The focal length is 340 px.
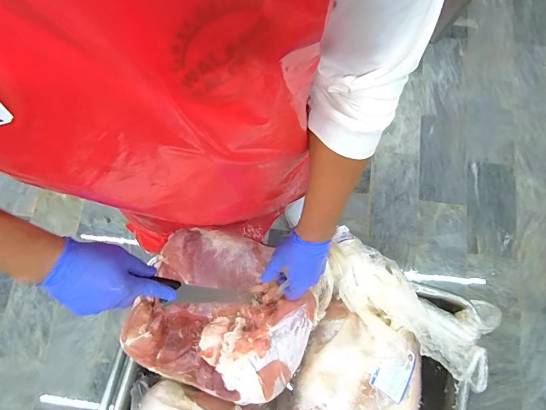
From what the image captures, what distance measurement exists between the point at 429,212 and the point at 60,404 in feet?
5.304

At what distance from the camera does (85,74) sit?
175 mm

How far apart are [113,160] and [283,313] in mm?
419

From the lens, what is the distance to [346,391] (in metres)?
0.634

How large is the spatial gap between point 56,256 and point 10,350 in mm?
1262

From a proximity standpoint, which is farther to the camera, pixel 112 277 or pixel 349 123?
pixel 112 277

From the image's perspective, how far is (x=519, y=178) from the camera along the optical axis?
140.9 centimetres

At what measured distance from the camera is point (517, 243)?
52.02 inches

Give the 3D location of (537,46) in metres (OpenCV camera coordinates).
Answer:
(1.207, -0.720, 1.566)

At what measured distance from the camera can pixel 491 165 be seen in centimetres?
142.1

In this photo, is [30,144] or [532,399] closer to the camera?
[30,144]

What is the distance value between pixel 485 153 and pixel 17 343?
80.13 inches

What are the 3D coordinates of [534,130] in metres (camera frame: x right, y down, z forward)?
(1.092, -0.309, 1.430)

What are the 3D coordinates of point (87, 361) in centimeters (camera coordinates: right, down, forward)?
(-71.9, 60.6, 129.4)

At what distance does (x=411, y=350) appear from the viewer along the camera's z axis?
0.676 meters

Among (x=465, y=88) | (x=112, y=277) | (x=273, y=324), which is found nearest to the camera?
(x=112, y=277)

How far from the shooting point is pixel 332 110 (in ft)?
1.181

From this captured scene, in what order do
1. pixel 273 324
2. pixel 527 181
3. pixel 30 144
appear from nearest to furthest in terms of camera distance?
pixel 30 144 → pixel 273 324 → pixel 527 181

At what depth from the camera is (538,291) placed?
4.306 ft

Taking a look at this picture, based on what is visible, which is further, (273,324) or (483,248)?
(483,248)

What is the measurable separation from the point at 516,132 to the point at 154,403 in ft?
5.398

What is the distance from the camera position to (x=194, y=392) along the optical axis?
0.662 meters

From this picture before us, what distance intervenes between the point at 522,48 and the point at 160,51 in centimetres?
194.5
